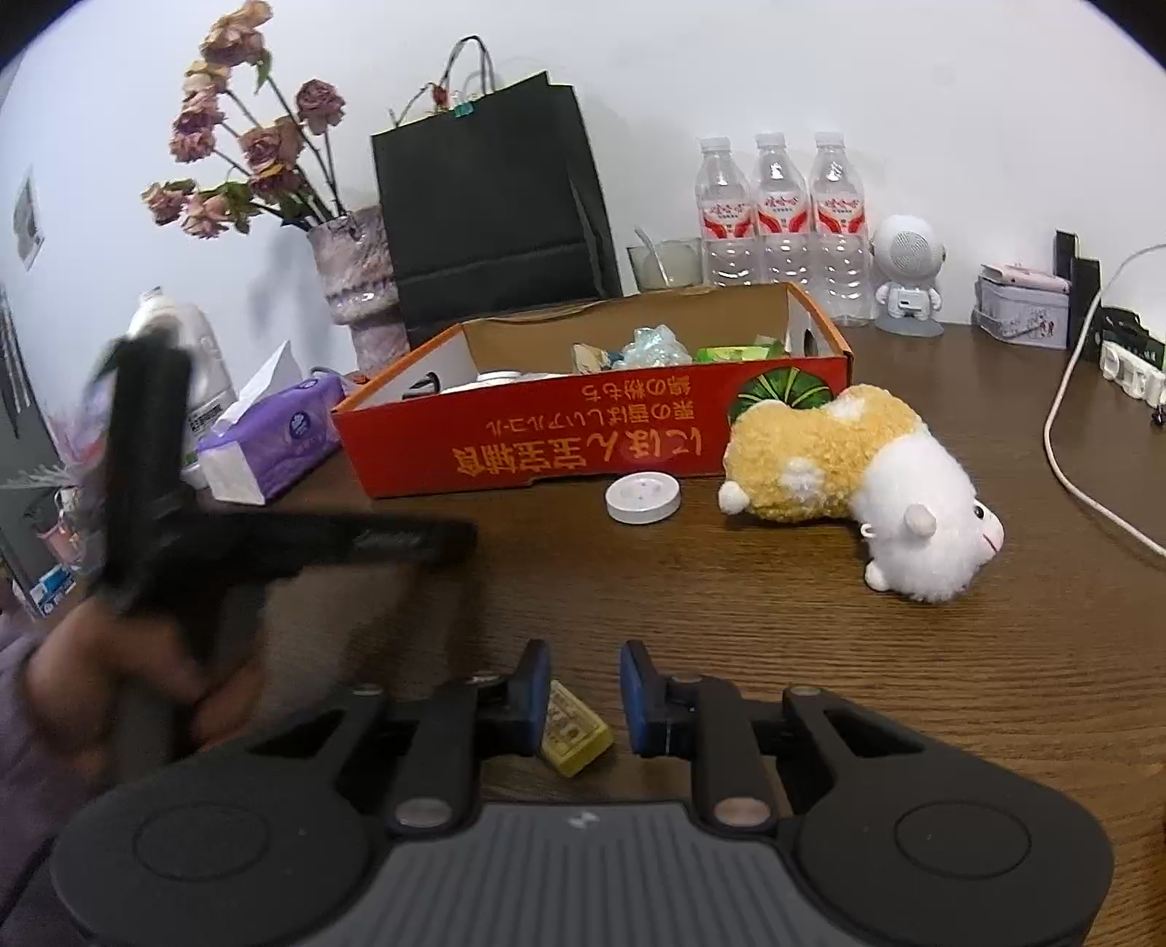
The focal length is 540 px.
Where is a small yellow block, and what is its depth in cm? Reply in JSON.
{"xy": [576, 740], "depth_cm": 16.7}
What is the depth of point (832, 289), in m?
0.529
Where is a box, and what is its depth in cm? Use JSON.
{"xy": [511, 438], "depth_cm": 32.2}
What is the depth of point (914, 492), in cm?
18.8
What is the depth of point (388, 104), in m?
0.556
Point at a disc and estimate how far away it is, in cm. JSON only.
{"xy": [643, 498], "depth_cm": 29.1}
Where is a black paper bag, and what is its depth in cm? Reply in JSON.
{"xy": [489, 197], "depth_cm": 51.5}
